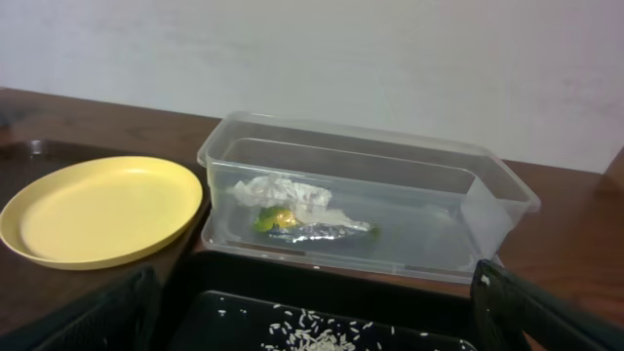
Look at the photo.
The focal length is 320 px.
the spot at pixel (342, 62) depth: 54.7 cm
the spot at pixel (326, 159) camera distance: 40.2 cm
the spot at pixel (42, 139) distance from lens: 43.3 cm
